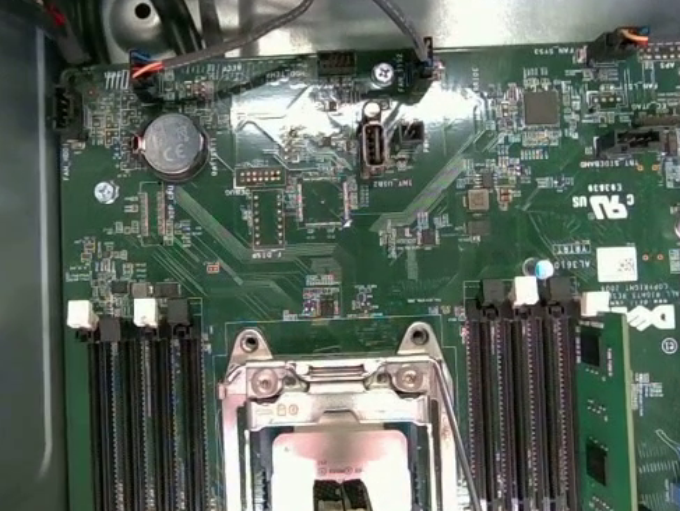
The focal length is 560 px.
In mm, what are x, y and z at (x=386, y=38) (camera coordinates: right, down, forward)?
(16, -77, 200)

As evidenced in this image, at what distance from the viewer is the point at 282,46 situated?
19.9cm

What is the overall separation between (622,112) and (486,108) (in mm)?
45

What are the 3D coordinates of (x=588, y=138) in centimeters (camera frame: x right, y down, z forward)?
(8.2, -3.9, 19.0)

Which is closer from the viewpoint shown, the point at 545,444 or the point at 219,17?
the point at 545,444

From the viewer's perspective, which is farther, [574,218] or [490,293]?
[574,218]

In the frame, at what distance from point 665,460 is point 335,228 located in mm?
132

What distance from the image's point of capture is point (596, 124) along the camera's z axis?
0.623ft

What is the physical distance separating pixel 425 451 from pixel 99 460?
10.5 centimetres

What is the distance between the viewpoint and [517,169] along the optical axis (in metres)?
0.188

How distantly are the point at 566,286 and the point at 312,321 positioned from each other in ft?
0.257

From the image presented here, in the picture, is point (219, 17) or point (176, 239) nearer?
point (176, 239)

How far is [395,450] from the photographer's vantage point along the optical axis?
0.174m

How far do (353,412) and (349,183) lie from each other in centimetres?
7.4

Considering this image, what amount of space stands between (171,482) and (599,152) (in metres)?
0.177

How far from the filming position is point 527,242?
187mm

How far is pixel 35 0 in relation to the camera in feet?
0.495

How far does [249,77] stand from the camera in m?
0.185

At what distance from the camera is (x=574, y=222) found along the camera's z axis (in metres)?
0.188

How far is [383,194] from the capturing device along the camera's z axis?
0.185 metres

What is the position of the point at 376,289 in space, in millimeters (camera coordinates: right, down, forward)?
(12, 11, 184)
